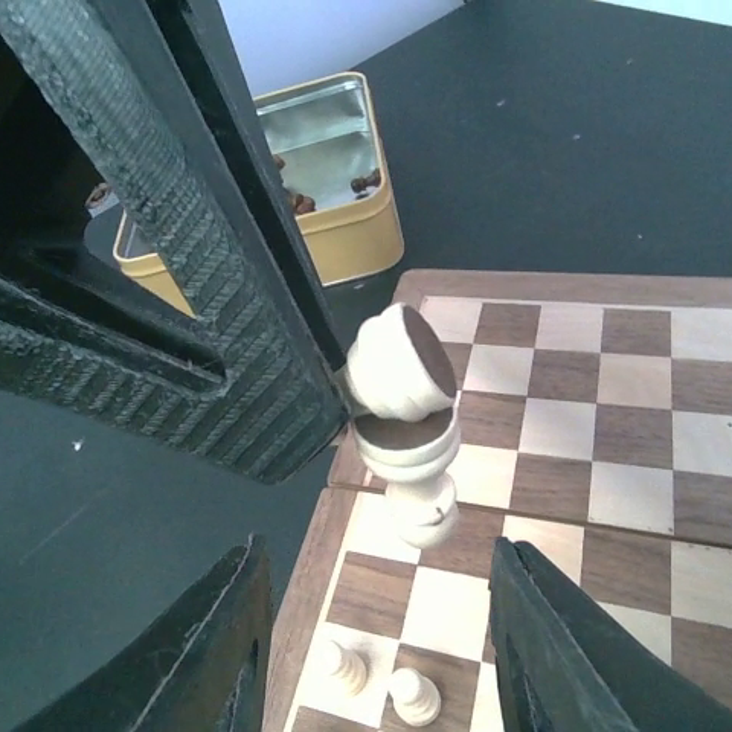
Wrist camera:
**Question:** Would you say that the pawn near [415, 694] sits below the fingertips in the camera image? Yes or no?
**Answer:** Yes.

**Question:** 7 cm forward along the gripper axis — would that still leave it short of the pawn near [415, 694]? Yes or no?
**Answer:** No.

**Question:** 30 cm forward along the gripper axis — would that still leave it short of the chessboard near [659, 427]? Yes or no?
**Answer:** No.

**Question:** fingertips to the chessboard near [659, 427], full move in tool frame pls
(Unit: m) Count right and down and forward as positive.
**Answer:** (0.120, 0.061, 0.146)

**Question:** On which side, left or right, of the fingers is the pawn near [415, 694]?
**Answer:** right

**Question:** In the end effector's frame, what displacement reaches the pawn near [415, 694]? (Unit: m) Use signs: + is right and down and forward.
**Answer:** (0.013, 0.102, 0.051)

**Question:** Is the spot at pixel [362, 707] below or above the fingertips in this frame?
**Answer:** Below.

